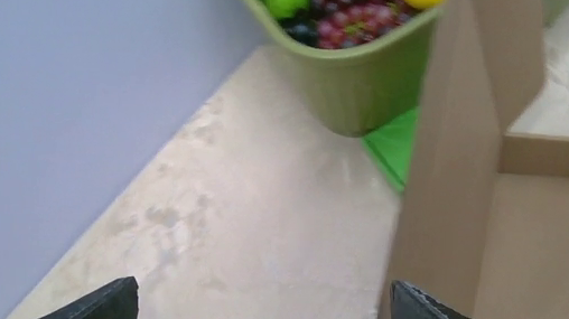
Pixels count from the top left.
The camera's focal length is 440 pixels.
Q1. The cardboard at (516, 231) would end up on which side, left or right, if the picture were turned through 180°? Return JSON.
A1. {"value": "left"}

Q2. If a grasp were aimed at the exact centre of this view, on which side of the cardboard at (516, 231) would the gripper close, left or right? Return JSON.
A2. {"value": "left"}

